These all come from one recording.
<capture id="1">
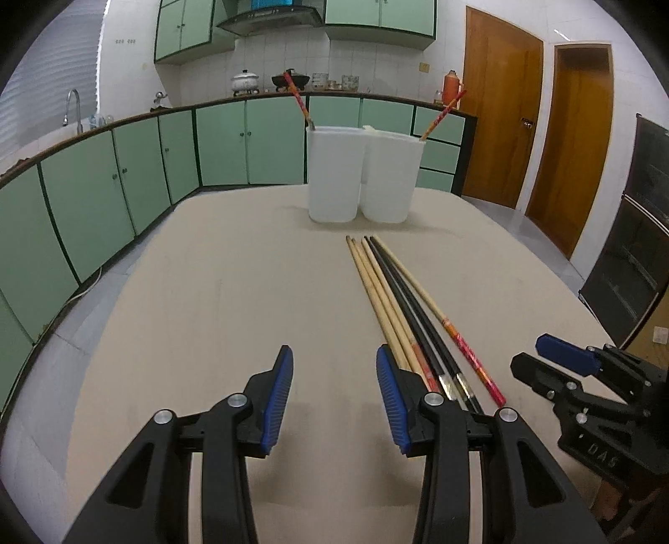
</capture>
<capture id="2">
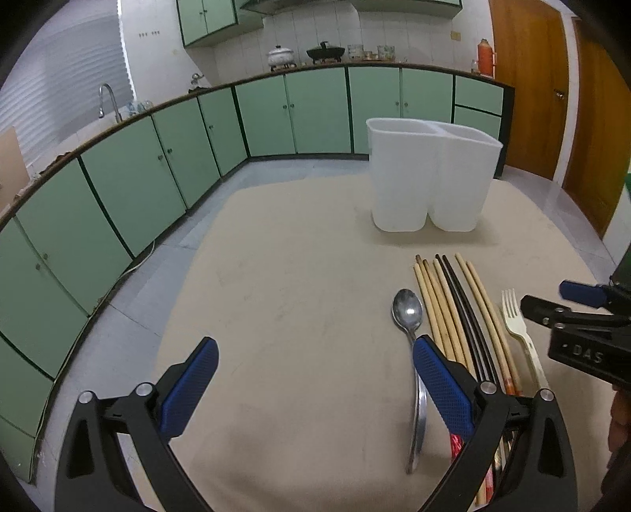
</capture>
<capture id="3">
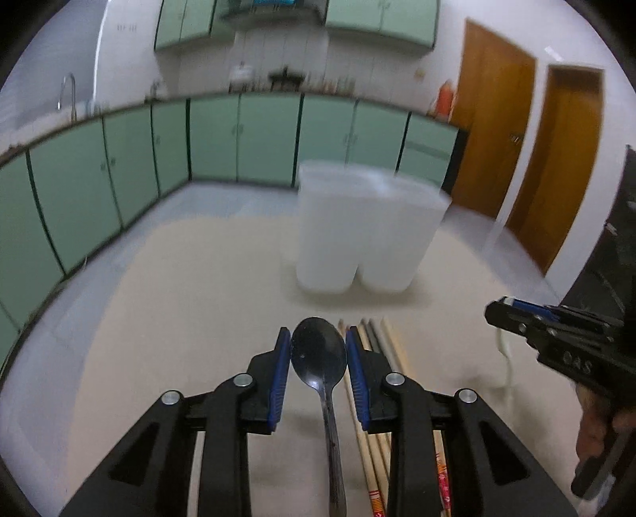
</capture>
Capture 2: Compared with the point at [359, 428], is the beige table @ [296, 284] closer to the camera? No.
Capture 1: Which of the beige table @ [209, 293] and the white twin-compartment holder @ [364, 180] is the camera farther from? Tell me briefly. The white twin-compartment holder is the more distant one.
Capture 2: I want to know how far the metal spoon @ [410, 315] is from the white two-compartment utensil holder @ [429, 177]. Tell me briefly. 0.14 m
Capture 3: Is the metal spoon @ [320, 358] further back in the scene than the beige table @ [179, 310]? No.
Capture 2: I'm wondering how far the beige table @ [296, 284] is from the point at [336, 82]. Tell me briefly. 1.70 m or so.
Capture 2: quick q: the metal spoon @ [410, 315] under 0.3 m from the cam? Yes.
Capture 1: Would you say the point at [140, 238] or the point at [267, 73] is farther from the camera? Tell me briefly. My answer is the point at [267, 73].
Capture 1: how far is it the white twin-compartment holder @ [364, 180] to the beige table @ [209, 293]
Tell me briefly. Straight line: 0.23 m.
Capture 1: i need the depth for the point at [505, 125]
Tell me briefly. It's roughly 1.66 m from the lens.
